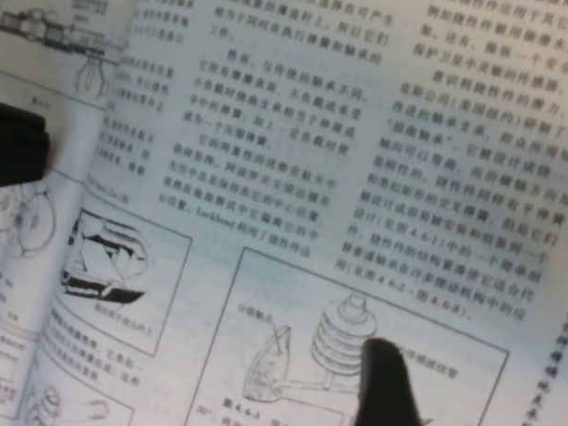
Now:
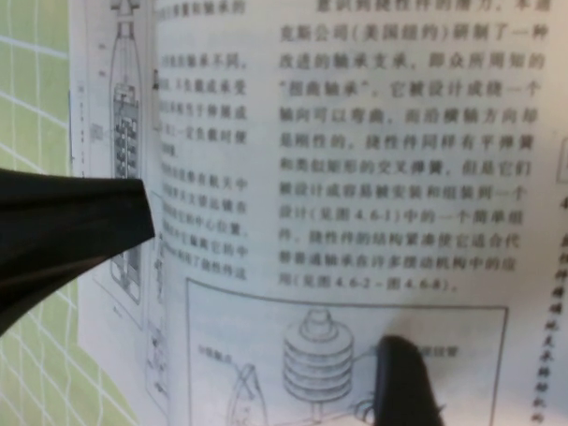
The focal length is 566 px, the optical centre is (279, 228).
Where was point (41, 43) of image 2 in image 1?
out of view
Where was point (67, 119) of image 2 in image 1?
out of view
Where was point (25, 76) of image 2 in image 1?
out of view
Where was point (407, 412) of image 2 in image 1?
on the gripper
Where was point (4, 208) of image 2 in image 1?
out of view
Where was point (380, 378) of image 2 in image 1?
on the gripper
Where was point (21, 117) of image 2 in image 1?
out of view
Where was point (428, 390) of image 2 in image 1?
on the gripper
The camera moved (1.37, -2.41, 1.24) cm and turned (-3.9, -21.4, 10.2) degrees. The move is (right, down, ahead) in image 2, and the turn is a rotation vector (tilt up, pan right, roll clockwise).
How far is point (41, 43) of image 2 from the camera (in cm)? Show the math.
Match in image 1: out of view, so can't triangulate
Estimated depth ≈ 33.8 cm
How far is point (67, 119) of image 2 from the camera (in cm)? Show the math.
Match in image 1: out of view, so can't triangulate
Estimated depth ≈ 32.4 cm
